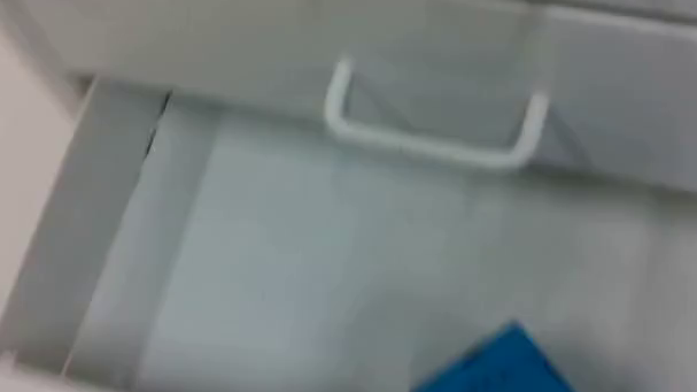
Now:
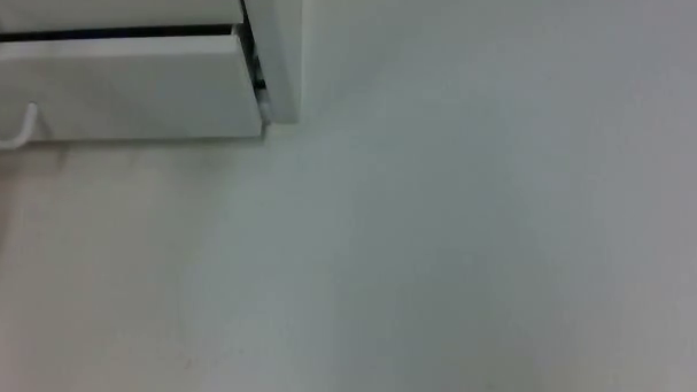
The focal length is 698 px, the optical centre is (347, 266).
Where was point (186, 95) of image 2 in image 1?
out of view
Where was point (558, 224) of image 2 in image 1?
out of view
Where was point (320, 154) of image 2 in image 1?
out of view
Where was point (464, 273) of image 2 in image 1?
out of view
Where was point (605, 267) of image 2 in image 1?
out of view
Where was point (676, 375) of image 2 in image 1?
out of view
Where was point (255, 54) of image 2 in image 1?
out of view
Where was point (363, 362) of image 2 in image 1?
out of view
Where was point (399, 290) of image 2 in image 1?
out of view
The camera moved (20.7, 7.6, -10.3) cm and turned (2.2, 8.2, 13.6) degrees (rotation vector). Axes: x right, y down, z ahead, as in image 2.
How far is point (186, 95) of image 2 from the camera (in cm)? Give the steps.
Same point in image 1: out of view, so can't triangulate
Depth ≈ 41.6 cm
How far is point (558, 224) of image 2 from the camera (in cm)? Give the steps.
Same point in image 1: out of view, so can't triangulate
Depth ≈ 41.9 cm
